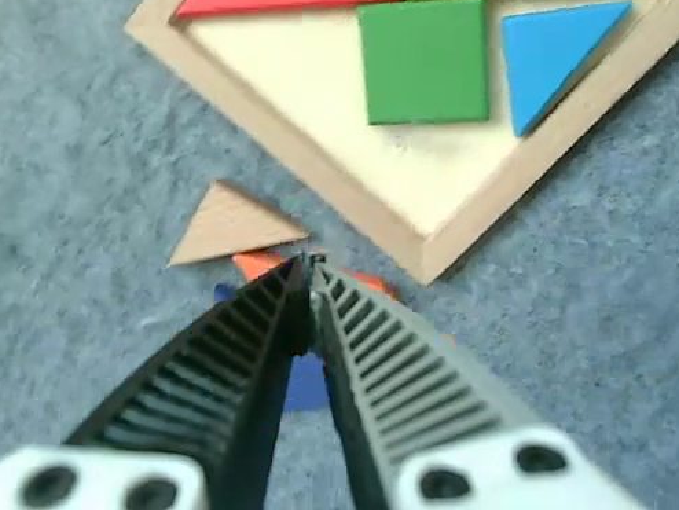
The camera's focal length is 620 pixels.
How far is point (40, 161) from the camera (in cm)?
21.1
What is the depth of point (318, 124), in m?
0.192
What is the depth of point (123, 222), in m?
0.211
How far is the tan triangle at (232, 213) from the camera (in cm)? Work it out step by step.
Actual size ≈ 2.3 cm
Edge pixels: (226, 181), (240, 251)
Size in the image = √((240 − 226)² + (251 − 181)²) = 71 px
Depth = focal length × actual size ÷ size in the image = 620 × 2.3 ÷ 71 = 20.1 cm
